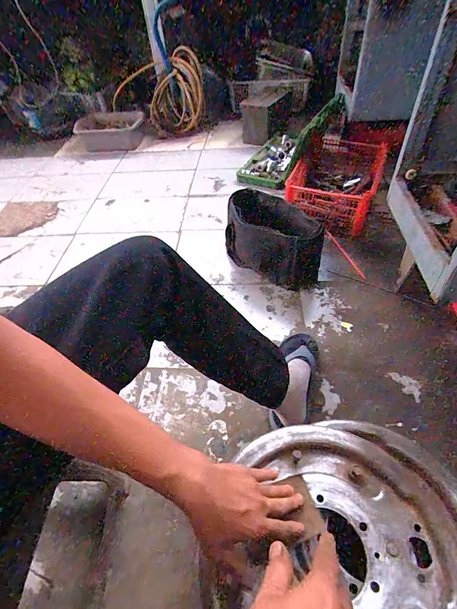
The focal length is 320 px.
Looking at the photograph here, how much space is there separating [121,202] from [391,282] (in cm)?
112.1

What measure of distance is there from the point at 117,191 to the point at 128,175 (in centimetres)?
15.0

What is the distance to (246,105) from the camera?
1718mm

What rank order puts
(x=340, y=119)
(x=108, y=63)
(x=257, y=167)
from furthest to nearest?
1. (x=108, y=63)
2. (x=257, y=167)
3. (x=340, y=119)

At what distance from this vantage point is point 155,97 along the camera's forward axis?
1.861 m

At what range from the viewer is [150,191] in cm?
143.2

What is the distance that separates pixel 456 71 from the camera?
1.616 feet

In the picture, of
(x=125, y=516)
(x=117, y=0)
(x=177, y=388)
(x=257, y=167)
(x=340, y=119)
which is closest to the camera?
(x=125, y=516)

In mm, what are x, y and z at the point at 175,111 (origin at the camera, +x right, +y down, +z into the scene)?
(-306, -1108, 1842)

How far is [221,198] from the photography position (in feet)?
4.212

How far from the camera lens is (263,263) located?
3.386ft

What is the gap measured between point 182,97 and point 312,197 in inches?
42.93

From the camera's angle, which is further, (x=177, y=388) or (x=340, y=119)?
(x=340, y=119)

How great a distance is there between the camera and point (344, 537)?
15.75 inches

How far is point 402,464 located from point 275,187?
1.174 m

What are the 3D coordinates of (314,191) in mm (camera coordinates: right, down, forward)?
(292, -384, 1091)

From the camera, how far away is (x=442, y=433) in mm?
633

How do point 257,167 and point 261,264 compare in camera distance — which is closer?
point 261,264

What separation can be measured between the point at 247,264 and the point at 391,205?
1.444ft

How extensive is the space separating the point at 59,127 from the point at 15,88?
0.282 meters

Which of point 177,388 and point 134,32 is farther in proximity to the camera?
point 134,32

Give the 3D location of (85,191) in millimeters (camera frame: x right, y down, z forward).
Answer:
(-698, -551, 1565)

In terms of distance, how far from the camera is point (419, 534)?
39.3cm
